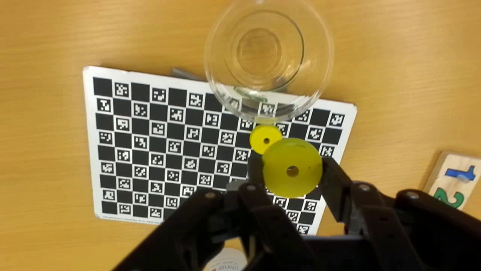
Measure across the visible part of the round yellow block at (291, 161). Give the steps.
Real span ≈ 3.7 cm
Endpoints: (290, 138), (295, 198)
Span in pixels = √((295 - 290)² + (198 - 138)²) = 60 px
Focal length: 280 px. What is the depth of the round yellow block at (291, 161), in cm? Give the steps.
Distance = focal length · real span / span in pixels = 280 · 3.7 / 60 = 17.3 cm
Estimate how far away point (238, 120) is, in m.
0.311
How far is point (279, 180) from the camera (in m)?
0.163
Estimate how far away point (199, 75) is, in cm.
31.1
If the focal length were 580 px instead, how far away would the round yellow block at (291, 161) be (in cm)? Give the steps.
Distance = focal length · real span / span in pixels = 580 · 3.7 / 60 = 35.8 cm
